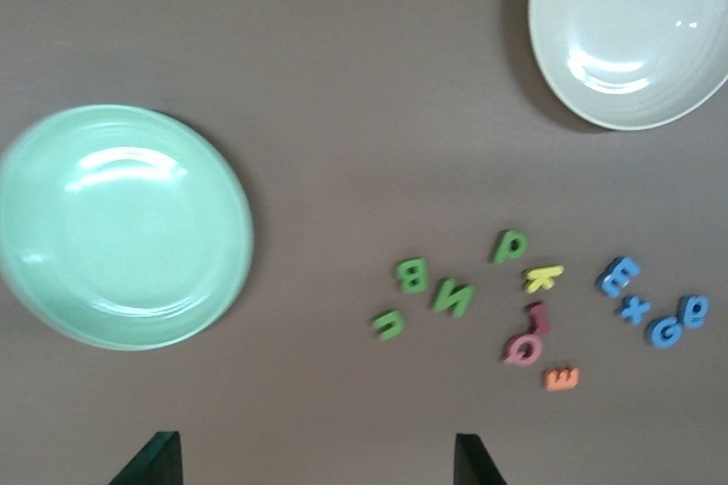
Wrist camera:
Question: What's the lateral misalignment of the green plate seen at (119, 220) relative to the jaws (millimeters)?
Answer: 182mm to the left

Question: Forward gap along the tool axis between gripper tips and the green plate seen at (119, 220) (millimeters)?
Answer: around 238mm

